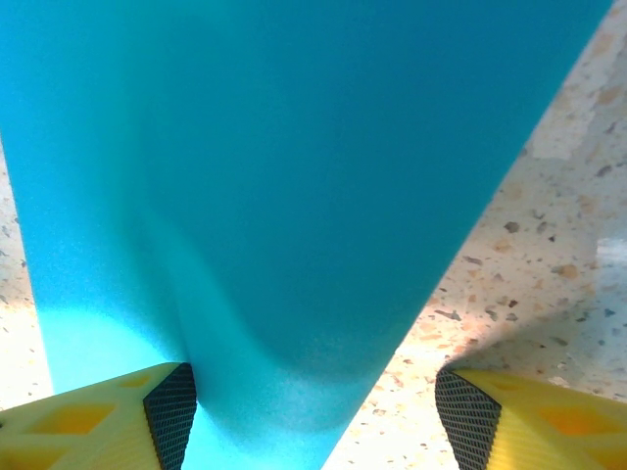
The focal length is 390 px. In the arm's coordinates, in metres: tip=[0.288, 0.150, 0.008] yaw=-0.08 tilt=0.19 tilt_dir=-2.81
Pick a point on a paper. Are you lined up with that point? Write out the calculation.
Paper: at (294, 147)
Where the gripper would land: (320, 381)
Error right in the image: about -0.004 m
Error up in the image: about 0.058 m
Image right, in the arm's axes = (cos(yaw), sin(yaw)) = (cos(-0.08), sin(-0.08)) = (0.997, -0.080)
Image up, in the arm's axes = (-sin(yaw), cos(yaw)) = (0.080, 0.997)
Move = error right * image right + error up * image up = -0.004 * (0.997, -0.080) + 0.058 * (0.080, 0.997) = (0.001, 0.058) m
Goal = tip + move = (0.288, 0.150) + (0.001, 0.058) = (0.289, 0.208) m
Length of the move = sqrt(0.001^2 + 0.058^2) = 0.058 m
Lined up (within 0.02 m)? 0.058 >= 0.02, so no
